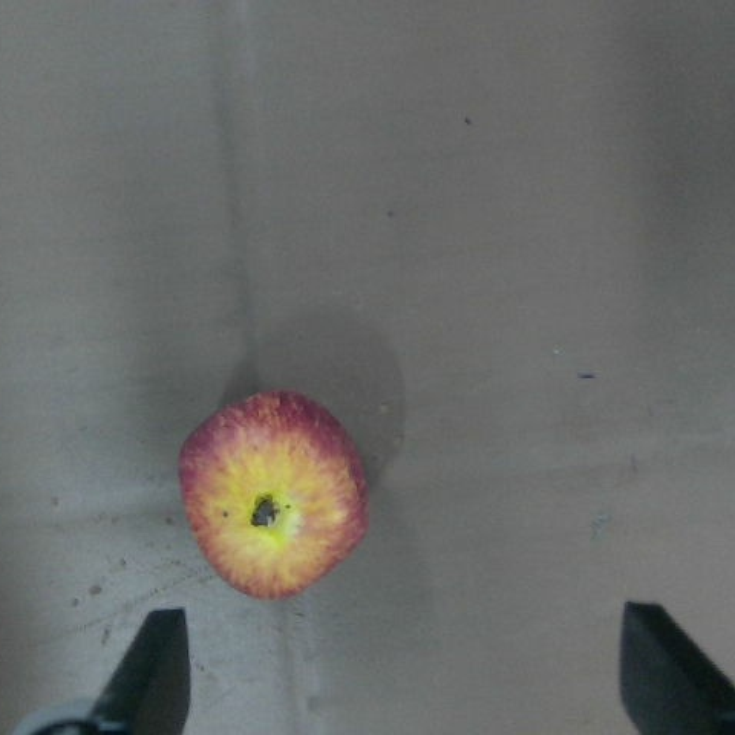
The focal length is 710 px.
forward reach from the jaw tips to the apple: 67 mm
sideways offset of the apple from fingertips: 36 mm left
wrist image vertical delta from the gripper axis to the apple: 12 mm up
